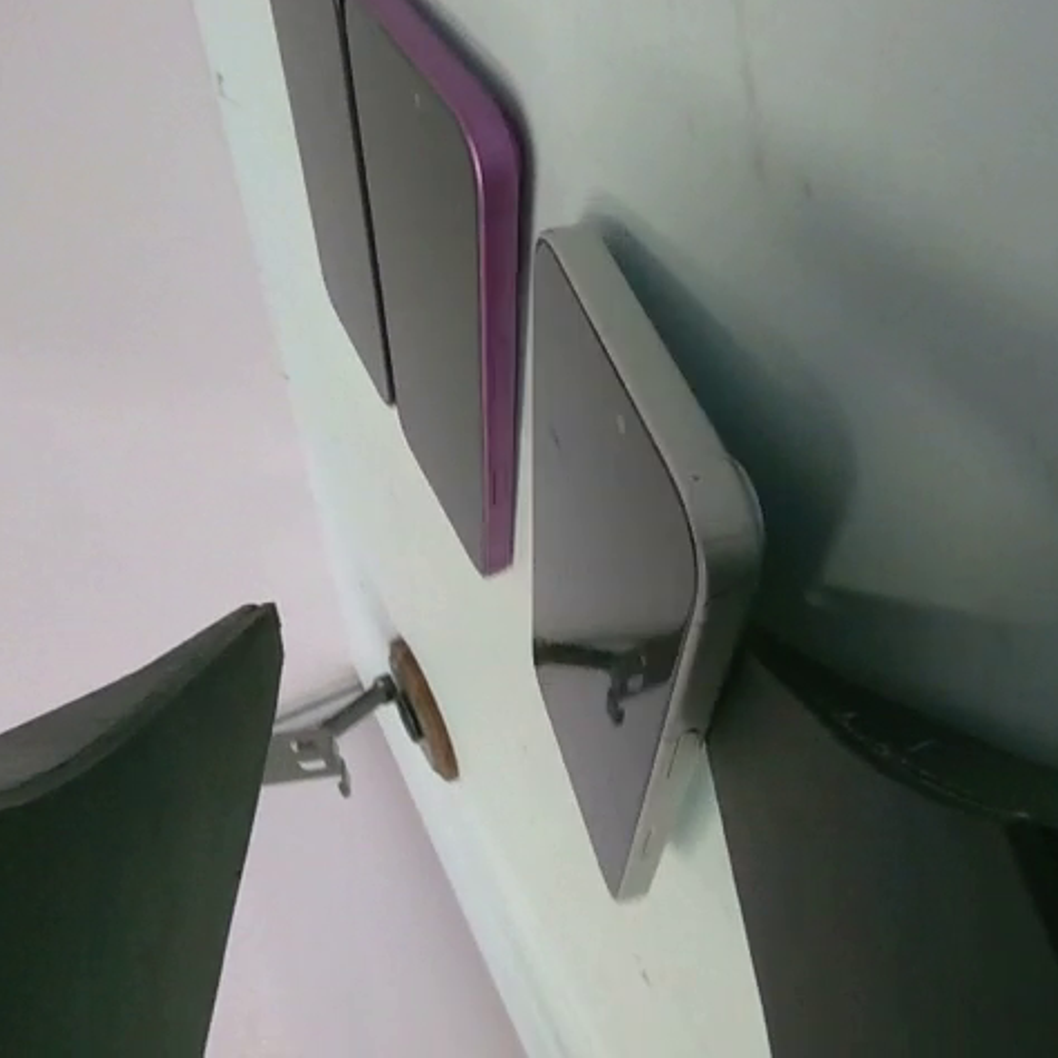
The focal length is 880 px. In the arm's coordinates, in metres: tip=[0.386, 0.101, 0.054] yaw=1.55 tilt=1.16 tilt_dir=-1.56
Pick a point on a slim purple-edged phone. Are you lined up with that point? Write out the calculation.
Slim purple-edged phone: pixel (440, 137)
Where the gripper would land if lowered straight down: (583, 590)
Offset right in the picture ≈ -0.072 m
Offset up in the picture ≈ 0.048 m
Picture right, in the arm's axes = (cos(yaw), sin(yaw)) = (cos(1.55), sin(1.55)) = (0.021, 1.000)
Picture up, in the arm's axes = (-sin(yaw), cos(yaw)) = (-1.000, 0.021)
Move = offset right × picture right + offset up × picture up = -0.072 × (0.021, 1.000) + 0.048 × (-1.000, 0.021) = (-0.050, -0.071) m
New position = tip + move = (0.386, 0.101) + (-0.050, -0.071) = (0.336, 0.030) m
Distance to move = √((-0.050)² + (-0.071)²) = 0.087 m
Lined up (within 0.02 m)? 0.087 ≥ 0.02, so no
